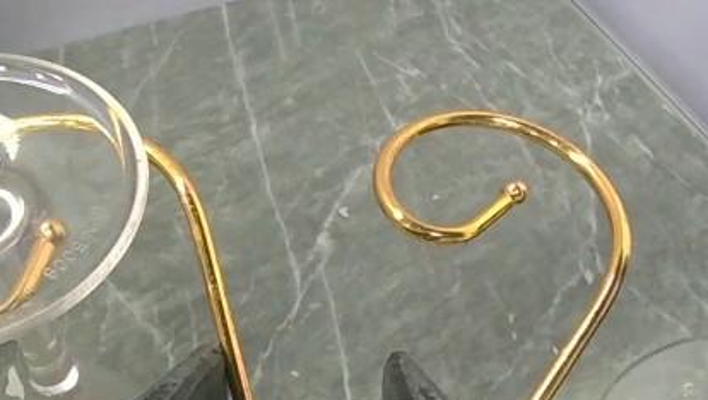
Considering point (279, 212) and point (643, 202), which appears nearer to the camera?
point (279, 212)

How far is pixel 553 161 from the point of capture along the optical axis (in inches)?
25.12

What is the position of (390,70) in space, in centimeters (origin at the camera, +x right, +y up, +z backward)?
(3.2, 11.4, -67.6)

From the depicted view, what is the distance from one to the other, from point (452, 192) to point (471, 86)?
127 millimetres

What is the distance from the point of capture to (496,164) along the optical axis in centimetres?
62.7

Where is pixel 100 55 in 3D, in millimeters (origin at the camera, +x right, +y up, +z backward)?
(-216, 122, -638)

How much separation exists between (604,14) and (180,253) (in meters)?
0.54

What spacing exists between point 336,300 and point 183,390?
41.2 cm

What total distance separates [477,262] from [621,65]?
292 mm

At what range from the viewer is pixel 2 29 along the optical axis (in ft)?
1.99

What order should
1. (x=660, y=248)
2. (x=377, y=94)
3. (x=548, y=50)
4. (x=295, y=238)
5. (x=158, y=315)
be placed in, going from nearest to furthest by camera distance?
1. (x=158, y=315)
2. (x=295, y=238)
3. (x=660, y=248)
4. (x=377, y=94)
5. (x=548, y=50)

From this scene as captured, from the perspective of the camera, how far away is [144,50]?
0.65m

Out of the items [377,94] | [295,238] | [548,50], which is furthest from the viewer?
[548,50]

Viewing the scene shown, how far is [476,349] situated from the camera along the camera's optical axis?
51.6cm

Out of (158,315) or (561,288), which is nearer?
(158,315)

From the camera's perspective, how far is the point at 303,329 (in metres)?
0.51

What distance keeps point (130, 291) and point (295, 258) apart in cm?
11.9

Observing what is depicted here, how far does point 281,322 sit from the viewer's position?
50.7 centimetres

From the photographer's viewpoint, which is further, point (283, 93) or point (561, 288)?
point (283, 93)

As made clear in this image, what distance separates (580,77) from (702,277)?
0.733 feet

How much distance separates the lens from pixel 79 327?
1.581ft

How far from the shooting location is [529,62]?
0.71 metres

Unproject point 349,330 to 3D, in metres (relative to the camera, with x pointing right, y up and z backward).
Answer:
(-0.003, -0.092, -0.510)
